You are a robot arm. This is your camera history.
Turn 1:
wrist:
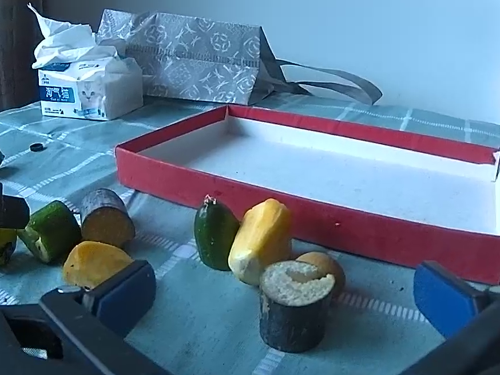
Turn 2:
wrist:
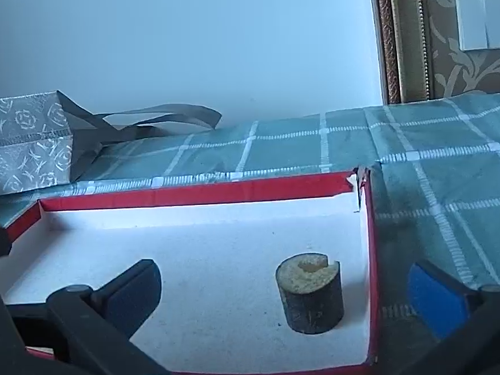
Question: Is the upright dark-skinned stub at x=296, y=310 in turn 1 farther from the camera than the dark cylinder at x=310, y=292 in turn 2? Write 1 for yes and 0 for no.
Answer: 0

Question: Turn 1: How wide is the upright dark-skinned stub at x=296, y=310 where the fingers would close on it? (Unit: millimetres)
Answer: 31

